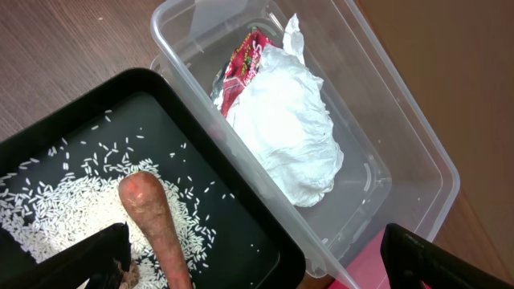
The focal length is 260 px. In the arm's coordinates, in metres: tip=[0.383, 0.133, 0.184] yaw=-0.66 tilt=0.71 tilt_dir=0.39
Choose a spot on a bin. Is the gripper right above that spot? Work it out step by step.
Bin: pixel (397, 185)
Where the gripper would land: (183, 201)
Offset right in the picture ≈ 0.286 m
Offset up in the picture ≈ 0.018 m
Picture right, in the arm's axes = (cos(yaw), sin(yaw)) = (cos(-0.66), sin(-0.66)) = (0.790, -0.613)
Picture up, in the arm's axes = (-sin(yaw), cos(yaw)) = (0.613, 0.790)
Move = offset right * picture right + offset up * picture up = 0.286 * (0.790, -0.613) + 0.018 * (0.613, 0.790) = (0.237, -0.161) m
Goal = tip + move = (0.383, 0.133) + (0.237, -0.161) = (0.620, -0.028) m
Distance to move = sqrt(0.237^2 + (-0.161)^2) = 0.287 m
Lined up (within 0.02 m)? 0.287 >= 0.02, so no
